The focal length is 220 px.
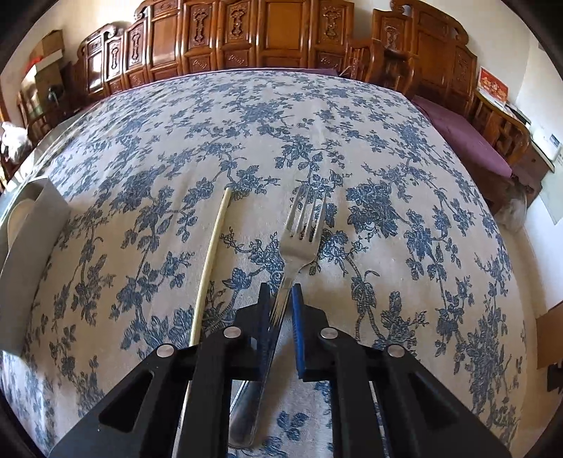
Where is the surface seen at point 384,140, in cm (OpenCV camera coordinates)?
(13.7, -12.8, 24.3)

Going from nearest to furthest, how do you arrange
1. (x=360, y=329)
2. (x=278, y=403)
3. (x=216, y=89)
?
(x=278, y=403), (x=360, y=329), (x=216, y=89)

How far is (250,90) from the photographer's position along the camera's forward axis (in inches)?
13.16

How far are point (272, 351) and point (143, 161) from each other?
0.242 m

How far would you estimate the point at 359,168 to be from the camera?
0.666 ft

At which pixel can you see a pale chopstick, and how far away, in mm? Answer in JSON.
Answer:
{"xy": [211, 261], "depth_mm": 141}

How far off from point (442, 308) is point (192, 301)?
6.96 inches

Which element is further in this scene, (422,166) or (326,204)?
(422,166)

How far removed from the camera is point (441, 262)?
5.66 inches

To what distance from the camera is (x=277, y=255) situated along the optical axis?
0.146 metres

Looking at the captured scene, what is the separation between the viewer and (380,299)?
12.8cm

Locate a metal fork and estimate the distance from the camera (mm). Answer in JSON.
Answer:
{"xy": [299, 233], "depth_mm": 154}

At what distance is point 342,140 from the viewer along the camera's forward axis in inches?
9.13

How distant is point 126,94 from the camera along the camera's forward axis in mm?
438

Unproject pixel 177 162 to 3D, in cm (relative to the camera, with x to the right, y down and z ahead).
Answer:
(-10.9, -8.0, 20.4)

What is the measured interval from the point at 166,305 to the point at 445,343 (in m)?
0.195

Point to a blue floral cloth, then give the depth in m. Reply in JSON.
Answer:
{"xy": [211, 134], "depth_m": 0.235}

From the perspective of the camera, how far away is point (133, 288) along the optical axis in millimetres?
127

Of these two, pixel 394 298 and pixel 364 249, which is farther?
pixel 364 249

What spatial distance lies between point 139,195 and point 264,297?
0.165 meters
